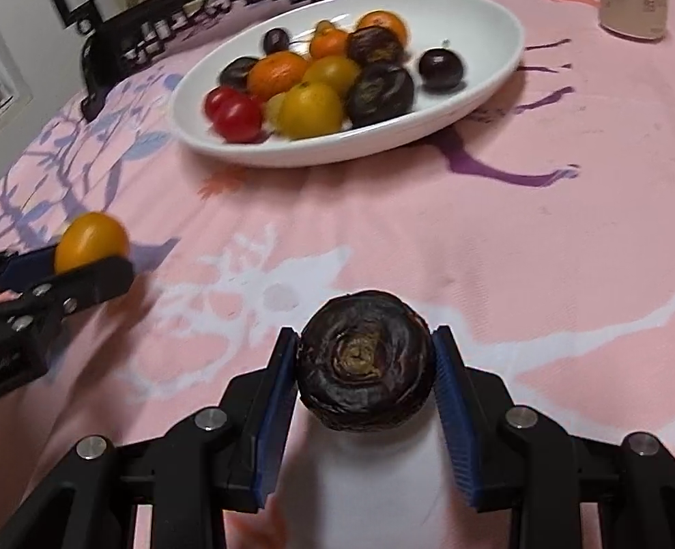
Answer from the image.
What's the camera's distance to the point at 147,344?
=> approximately 7.2in
depth of the point at 291,67
=> approximately 9.7in
Camera-to-point at 93,124 range?
=> approximately 15.9in
Tell me the distance from the camera to the point at 258,432.
=> approximately 3.1in
Estimate the camera's range to the point at 436,274.
=> approximately 6.5in
